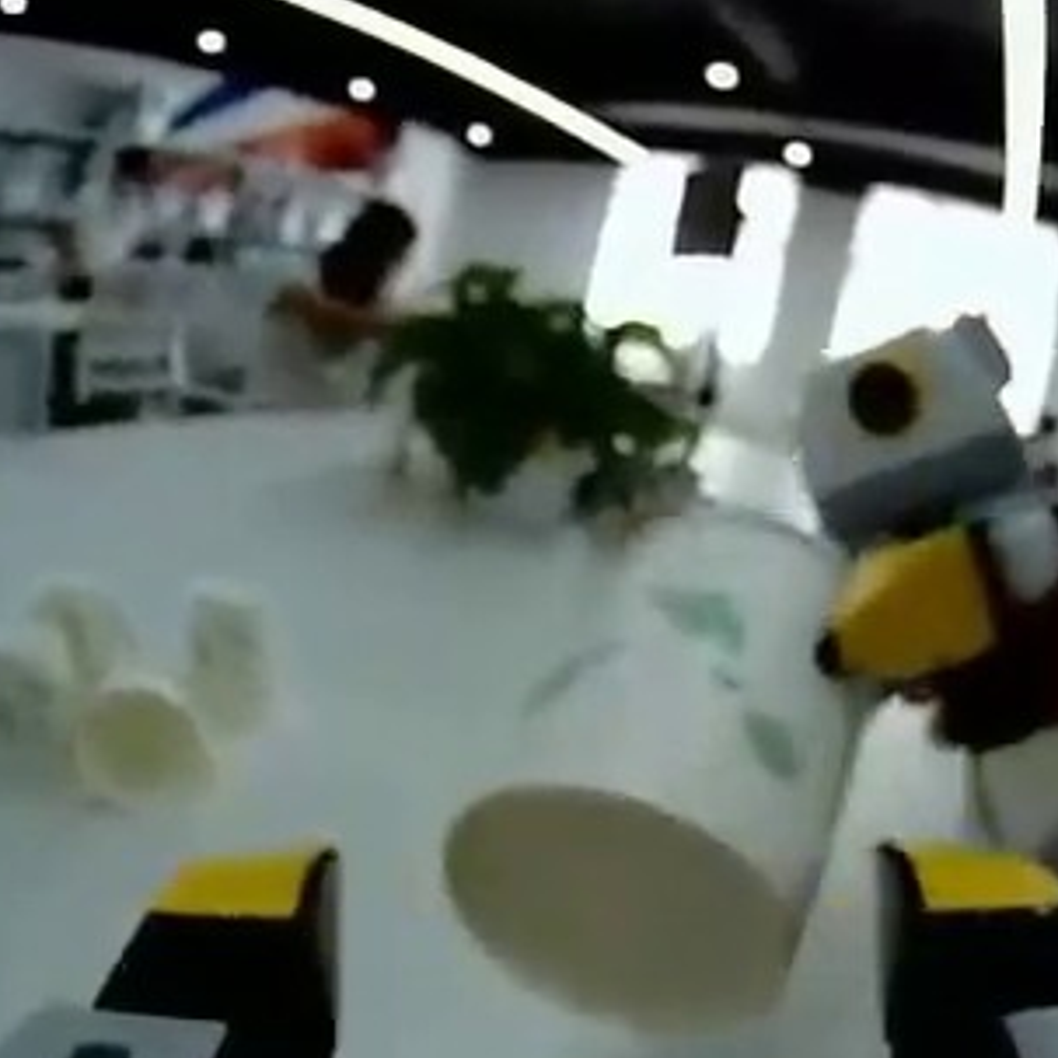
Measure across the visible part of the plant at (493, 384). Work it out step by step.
Physical size ≈ 38.8 cm
Endpoints: (385, 340), (679, 461)
Apparent size = sqrt((679 - 385)^2 + (461 - 340)^2) = 318 px
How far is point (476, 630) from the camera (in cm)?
62.3
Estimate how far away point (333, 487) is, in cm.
92.6
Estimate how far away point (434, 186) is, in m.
6.131
